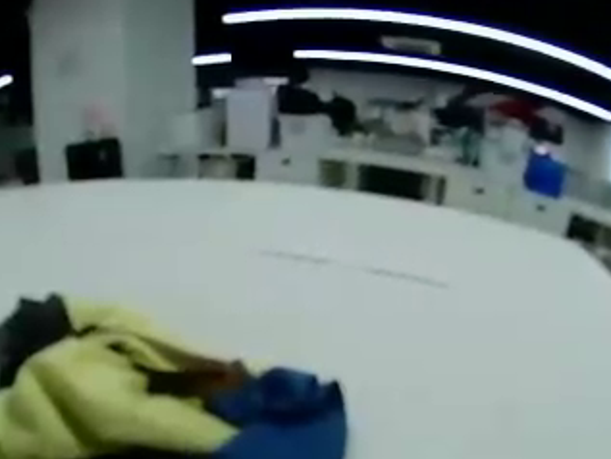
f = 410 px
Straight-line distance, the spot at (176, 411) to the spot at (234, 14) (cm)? approx 531.6 cm
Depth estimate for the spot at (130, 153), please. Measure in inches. Around 107.4 in.
